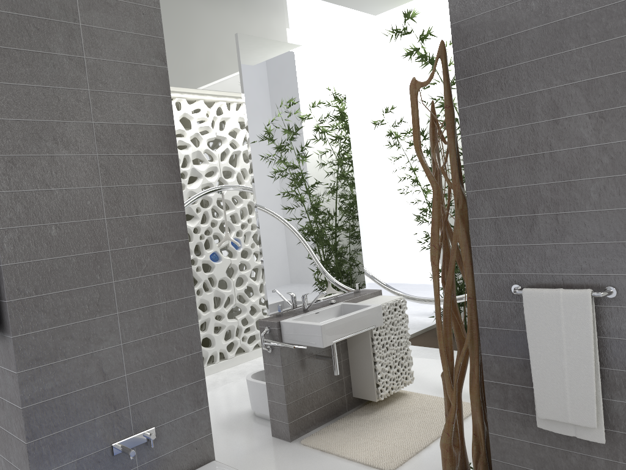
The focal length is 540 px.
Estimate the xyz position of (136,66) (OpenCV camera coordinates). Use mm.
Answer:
(-778, -743, 2392)

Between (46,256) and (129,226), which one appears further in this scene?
(129,226)

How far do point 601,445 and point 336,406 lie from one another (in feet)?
6.91

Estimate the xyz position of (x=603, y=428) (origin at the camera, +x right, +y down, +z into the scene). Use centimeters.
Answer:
(121, 81, 226)

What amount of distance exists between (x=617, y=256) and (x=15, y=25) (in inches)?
99.2

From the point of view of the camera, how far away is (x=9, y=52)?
202 centimetres

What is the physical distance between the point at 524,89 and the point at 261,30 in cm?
461

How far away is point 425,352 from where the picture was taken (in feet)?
19.9

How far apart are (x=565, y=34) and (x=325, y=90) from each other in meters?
2.34

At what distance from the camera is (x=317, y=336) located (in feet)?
11.4

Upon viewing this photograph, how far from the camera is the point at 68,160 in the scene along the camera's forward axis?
2.16 metres

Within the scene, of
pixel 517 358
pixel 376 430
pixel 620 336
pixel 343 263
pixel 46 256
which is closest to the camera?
pixel 46 256

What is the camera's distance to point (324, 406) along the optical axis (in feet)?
13.1

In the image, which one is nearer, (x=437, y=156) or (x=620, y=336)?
(x=620, y=336)

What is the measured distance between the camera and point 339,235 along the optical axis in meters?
4.40

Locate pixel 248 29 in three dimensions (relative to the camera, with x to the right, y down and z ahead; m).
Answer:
(-0.74, -2.36, 6.22)

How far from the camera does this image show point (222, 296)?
632cm

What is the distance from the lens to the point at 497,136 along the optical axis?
249cm

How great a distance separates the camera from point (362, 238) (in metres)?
11.8

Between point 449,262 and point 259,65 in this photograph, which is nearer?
point 449,262

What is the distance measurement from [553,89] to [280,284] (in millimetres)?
2270

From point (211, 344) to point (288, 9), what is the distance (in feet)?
23.0

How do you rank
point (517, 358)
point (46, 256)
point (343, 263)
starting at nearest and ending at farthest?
1. point (46, 256)
2. point (517, 358)
3. point (343, 263)
